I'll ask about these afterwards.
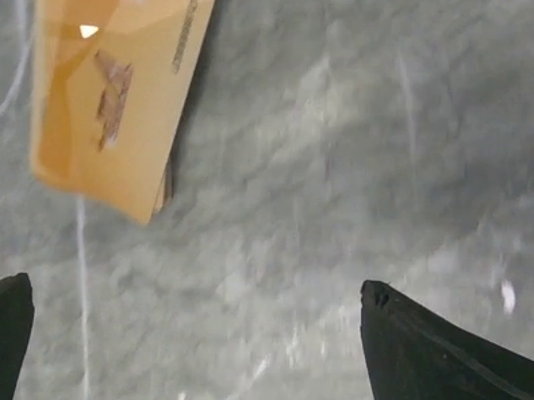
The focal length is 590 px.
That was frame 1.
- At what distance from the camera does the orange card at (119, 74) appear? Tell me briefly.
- About 19.6 centimetres from the camera.
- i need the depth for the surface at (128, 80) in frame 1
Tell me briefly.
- 19.5 centimetres.
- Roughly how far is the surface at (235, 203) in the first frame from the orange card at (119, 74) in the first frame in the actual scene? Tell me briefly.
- Around 5.8 centimetres.
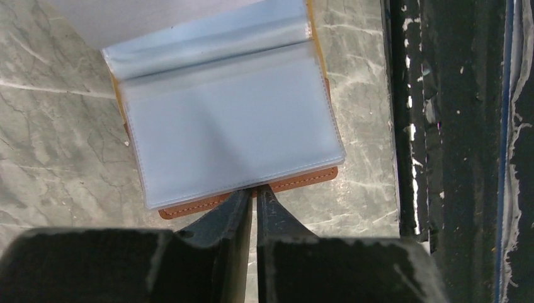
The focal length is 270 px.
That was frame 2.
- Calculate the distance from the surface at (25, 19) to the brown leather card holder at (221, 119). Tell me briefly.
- Best guess: 10.0 centimetres.
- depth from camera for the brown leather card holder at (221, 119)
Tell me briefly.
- Estimated at 12.6 centimetres.
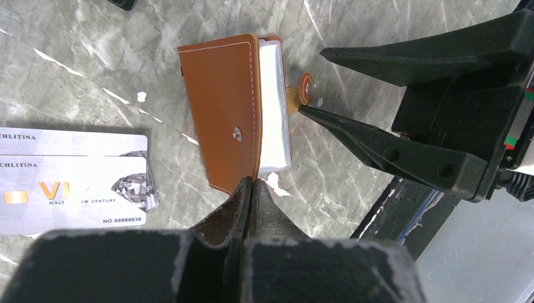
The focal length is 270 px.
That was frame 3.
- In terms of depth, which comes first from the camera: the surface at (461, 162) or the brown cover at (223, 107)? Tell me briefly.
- The surface at (461, 162), it seems.
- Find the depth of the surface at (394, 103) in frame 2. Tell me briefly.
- It's 15.7 centimetres away.
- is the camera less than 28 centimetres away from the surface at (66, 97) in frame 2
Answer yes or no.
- Yes
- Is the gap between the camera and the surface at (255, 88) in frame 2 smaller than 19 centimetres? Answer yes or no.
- Yes
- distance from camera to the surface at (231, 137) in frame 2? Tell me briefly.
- It's about 12.6 centimetres away.
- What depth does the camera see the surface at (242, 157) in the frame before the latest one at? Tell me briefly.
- Its depth is about 12.6 centimetres.
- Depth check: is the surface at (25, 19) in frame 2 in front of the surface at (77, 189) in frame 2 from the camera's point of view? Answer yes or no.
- Yes
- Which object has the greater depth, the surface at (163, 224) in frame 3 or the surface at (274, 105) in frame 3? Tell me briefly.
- Looks like the surface at (163, 224) in frame 3.
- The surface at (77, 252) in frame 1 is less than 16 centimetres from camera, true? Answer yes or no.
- No
